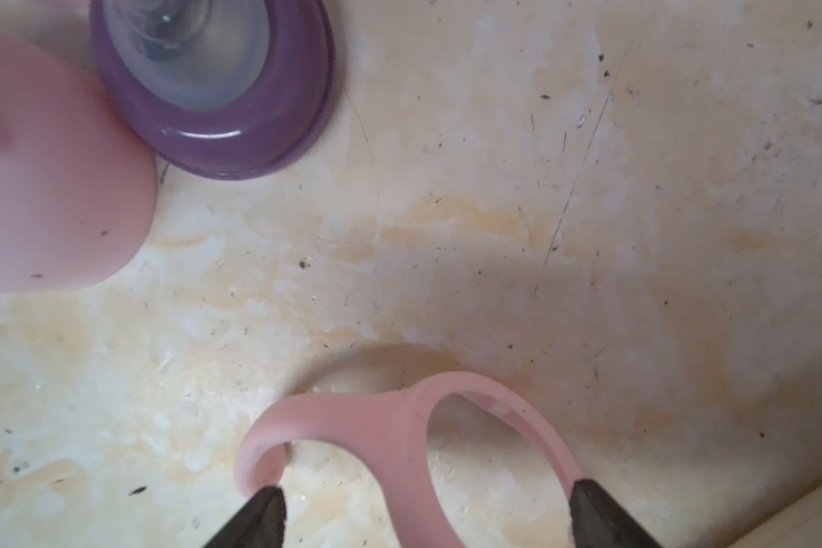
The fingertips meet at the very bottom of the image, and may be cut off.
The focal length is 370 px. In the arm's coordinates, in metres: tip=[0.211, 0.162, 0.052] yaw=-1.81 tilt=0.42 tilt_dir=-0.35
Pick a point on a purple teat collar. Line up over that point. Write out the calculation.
Purple teat collar: at (232, 143)
Where the gripper would land: (425, 516)
Gap right in the image ≈ -0.055 m
Gap up in the image ≈ 0.092 m
Image right, in the arm's axes = (cos(yaw), sin(yaw)) = (cos(-1.81), sin(-1.81)) = (-0.237, -0.972)
Image up, in the arm's axes = (-sin(yaw), cos(yaw)) = (0.972, -0.237)
Move = gap right · image right + gap up · image up = -0.055 · (-0.237, -0.972) + 0.092 · (0.972, -0.237) = (0.102, 0.032) m
Goal = tip + move = (0.211, 0.162) + (0.102, 0.032) = (0.313, 0.194) m
Distance to move = √(0.102² + 0.032²) = 0.107 m
Already lined up (within 0.02 m)? 0.107 ≥ 0.02, so no
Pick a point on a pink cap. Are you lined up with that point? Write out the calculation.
Pink cap: at (2, 178)
Where the gripper would land: (425, 516)
Gap right in the image ≈ -0.097 m
Gap up in the image ≈ 0.077 m
Image right, in the arm's axes = (cos(yaw), sin(yaw)) = (cos(-1.81), sin(-1.81)) = (-0.237, -0.972)
Image up, in the arm's axes = (-sin(yaw), cos(yaw)) = (0.972, -0.237)
Move = gap right · image right + gap up · image up = -0.097 · (-0.237, -0.972) + 0.077 · (0.972, -0.237) = (0.098, 0.076) m
Goal = tip + move = (0.211, 0.162) + (0.098, 0.076) = (0.309, 0.238) m
Distance to move = √(0.098² + 0.076²) = 0.124 m
Lined up (within 0.02 m)? 0.124 ≥ 0.02, so no
